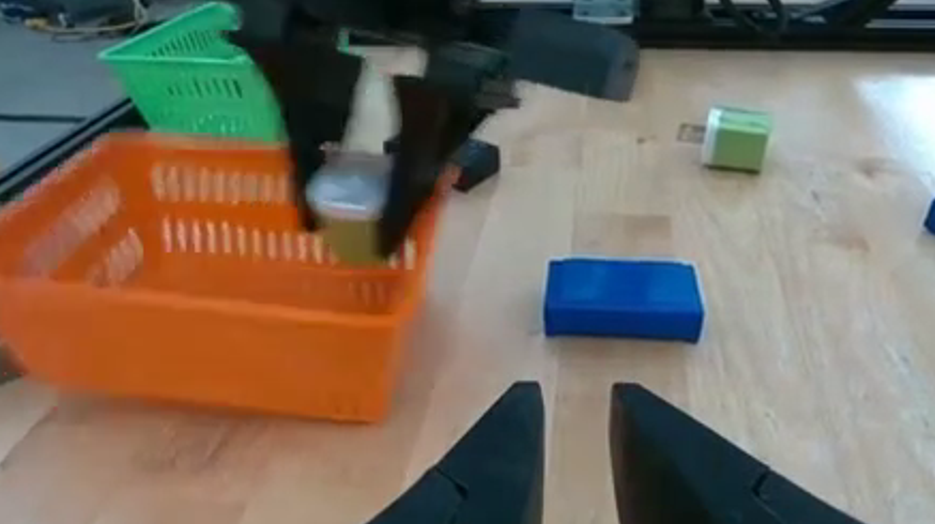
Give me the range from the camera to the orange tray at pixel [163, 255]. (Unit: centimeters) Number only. 31.6
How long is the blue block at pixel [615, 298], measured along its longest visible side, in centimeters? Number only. 6.0
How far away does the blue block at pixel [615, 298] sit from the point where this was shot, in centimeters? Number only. 27.6
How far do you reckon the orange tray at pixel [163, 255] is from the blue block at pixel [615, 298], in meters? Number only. 0.205
